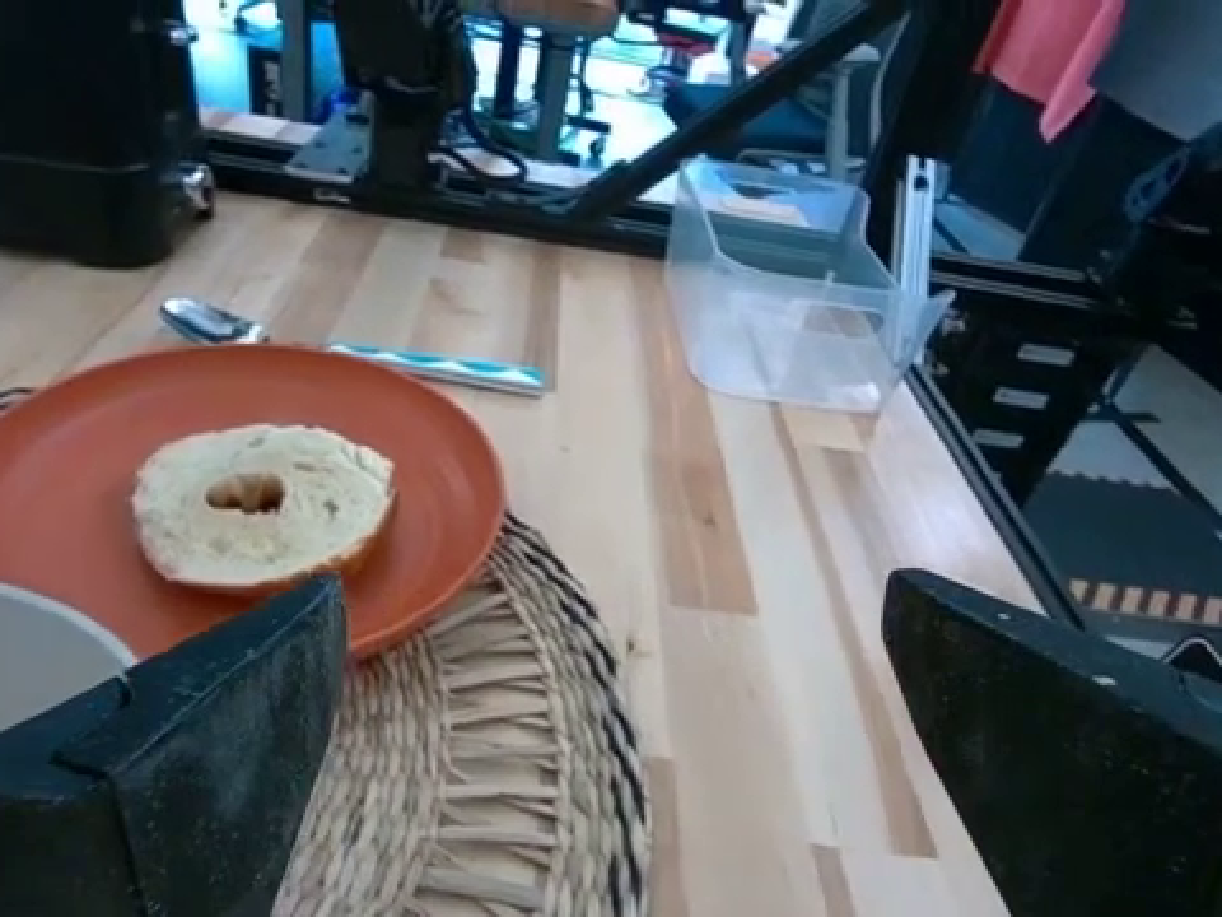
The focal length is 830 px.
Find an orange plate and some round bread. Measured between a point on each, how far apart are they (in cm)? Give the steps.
Orange plate: pixel (34, 513), depth ~ 29.2 cm
Round bread: pixel (260, 497), depth ~ 31.1 cm
Difference across the image ~ 7.5 cm
Depth difference = 31.1 - 29.2 = 1.9 cm
Straight-line distance = sqrt(difference across the image**2 + depth difference**2) = sqrt(7.5**2 + 1.9**2) = 7.7 cm
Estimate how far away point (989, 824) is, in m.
0.09
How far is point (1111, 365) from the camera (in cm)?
67.0
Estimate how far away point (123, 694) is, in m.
0.07
